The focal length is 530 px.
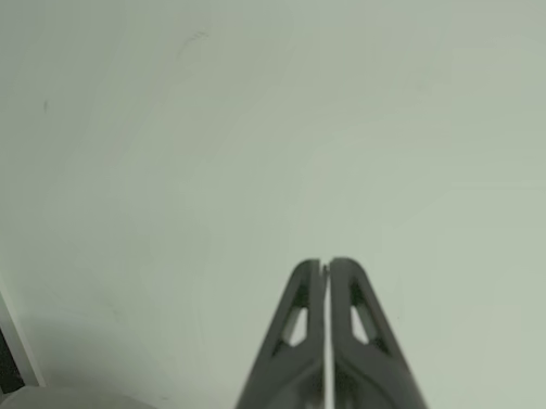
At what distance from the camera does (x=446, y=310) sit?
0.728 metres

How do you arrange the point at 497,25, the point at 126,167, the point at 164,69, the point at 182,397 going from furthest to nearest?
1. the point at 182,397
2. the point at 126,167
3. the point at 164,69
4. the point at 497,25

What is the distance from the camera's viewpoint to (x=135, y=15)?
1.869ft

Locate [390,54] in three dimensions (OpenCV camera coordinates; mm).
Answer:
(125, -160, 567)

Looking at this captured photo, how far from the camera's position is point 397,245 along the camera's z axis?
2.241 ft

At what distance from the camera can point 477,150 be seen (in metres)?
0.610

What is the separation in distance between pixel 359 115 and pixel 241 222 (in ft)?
0.667

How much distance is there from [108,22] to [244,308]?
1.329ft

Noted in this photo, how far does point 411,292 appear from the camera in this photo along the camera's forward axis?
718 millimetres

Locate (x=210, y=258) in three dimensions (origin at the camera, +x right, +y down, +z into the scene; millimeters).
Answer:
(-84, 73, 716)

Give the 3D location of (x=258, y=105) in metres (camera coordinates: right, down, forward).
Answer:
(-0.015, -0.111, 0.608)

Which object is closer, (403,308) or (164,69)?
(164,69)

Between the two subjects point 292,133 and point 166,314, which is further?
point 166,314

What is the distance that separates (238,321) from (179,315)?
0.277 feet

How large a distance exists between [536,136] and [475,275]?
0.204 metres

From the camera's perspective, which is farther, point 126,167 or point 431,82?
point 126,167

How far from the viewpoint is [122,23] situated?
0.574 metres

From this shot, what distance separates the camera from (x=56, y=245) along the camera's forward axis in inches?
28.52

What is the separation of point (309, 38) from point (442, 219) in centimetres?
27.7

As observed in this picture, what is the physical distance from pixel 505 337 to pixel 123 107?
0.605m

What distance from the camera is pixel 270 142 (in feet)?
2.060

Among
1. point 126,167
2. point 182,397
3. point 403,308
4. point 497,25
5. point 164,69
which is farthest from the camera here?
point 182,397

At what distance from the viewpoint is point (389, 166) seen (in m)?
0.630
